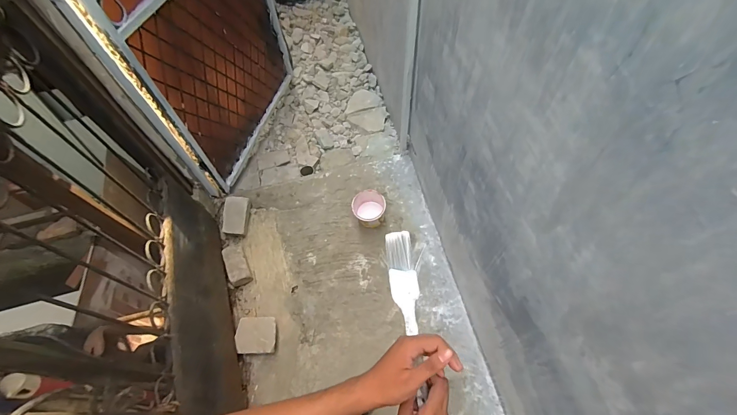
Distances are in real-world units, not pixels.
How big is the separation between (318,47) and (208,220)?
161.1 cm

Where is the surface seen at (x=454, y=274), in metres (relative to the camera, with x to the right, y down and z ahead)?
(0.393, 0.304, 1.489)

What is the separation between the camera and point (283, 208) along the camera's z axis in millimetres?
1726

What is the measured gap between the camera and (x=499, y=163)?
90.3 cm

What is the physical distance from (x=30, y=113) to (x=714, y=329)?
1353mm

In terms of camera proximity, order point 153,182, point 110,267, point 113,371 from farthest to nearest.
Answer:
point 153,182 → point 110,267 → point 113,371

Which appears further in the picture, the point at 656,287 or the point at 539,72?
the point at 539,72

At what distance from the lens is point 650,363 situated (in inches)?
22.25

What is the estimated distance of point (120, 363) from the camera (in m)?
0.730

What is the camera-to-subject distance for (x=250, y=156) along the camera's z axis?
6.460 ft

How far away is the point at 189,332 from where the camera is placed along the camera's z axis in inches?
40.07

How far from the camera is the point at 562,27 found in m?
0.582

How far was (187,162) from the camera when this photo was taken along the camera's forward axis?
147.1cm

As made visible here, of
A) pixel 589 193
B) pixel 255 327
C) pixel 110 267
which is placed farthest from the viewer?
pixel 255 327

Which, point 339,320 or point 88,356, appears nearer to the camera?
point 88,356

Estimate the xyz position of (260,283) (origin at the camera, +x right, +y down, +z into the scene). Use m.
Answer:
(-0.522, 0.366, 1.573)

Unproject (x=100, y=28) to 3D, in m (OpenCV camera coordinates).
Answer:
(-0.824, -0.551, 1.006)

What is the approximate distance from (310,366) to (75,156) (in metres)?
1.133

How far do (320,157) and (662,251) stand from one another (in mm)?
1662

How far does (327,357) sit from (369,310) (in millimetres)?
271

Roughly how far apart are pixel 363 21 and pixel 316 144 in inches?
39.07

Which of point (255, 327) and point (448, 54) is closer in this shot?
point (448, 54)

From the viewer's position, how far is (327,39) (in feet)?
8.146
